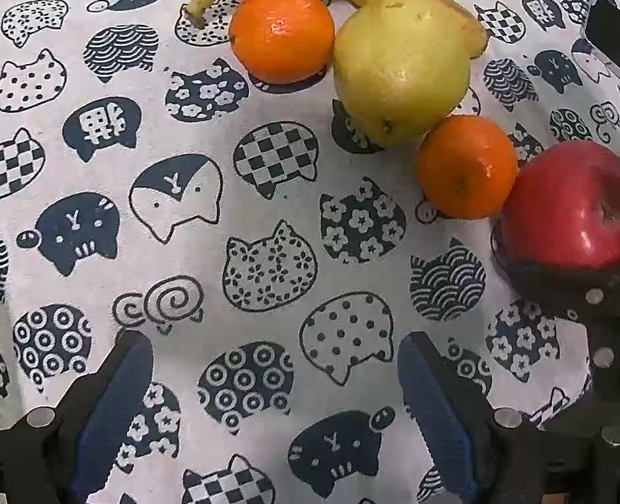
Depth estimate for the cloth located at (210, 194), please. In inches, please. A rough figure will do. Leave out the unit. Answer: 7
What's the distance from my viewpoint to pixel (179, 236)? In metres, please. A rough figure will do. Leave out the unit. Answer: 0.17
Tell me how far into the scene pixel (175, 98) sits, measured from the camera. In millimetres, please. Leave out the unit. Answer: 177
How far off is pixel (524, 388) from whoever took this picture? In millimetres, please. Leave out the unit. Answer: 160
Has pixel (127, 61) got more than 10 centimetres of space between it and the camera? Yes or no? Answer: Yes.
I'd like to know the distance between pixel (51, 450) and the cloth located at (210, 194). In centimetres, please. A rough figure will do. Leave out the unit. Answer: 13
